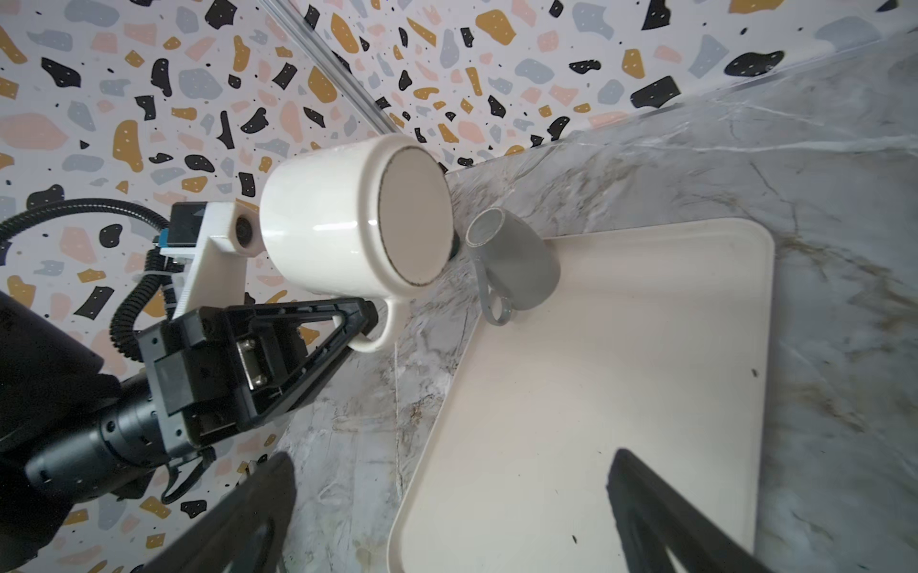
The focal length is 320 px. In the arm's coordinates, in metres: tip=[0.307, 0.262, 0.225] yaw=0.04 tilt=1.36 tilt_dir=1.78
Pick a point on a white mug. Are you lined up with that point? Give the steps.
White mug: at (355, 213)
Spot straight below the gripper: below the image
Error right in the image: about -0.017 m
Error up in the image: about 0.088 m
Image right, in the arm's axes = (cos(yaw), sin(yaw)) = (cos(0.04), sin(0.04)) = (0.999, 0.040)
Image up, in the arm's axes = (-sin(yaw), cos(yaw)) = (-0.040, 0.999)
Move = error right * image right + error up * image up = -0.017 * (0.999, 0.040) + 0.088 * (-0.040, 0.999) = (-0.021, 0.087) m
Goal = tip + move = (0.307, 0.262) + (-0.021, 0.087) = (0.286, 0.349) m
Distance to move = sqrt((-0.021)^2 + 0.087^2) = 0.089 m
Lined up (within 0.02 m)? 0.089 >= 0.02, so no
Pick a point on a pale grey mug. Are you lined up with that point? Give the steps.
Pale grey mug: at (518, 267)
Spot straight below the gripper: below the image
Error right in the image: about -0.019 m
Error up in the image: about 0.231 m
Image right, in the arm's axes = (cos(yaw), sin(yaw)) = (cos(0.04), sin(0.04)) = (0.999, 0.040)
Image up, in the arm's axes = (-sin(yaw), cos(yaw)) = (-0.040, 0.999)
Move = error right * image right + error up * image up = -0.019 * (0.999, 0.040) + 0.231 * (-0.040, 0.999) = (-0.028, 0.230) m
Goal = tip + move = (0.307, 0.262) + (-0.028, 0.230) = (0.279, 0.492) m
Distance to move = sqrt((-0.028)^2 + 0.230^2) = 0.232 m
Lined up (within 0.02 m)? 0.232 >= 0.02, so no
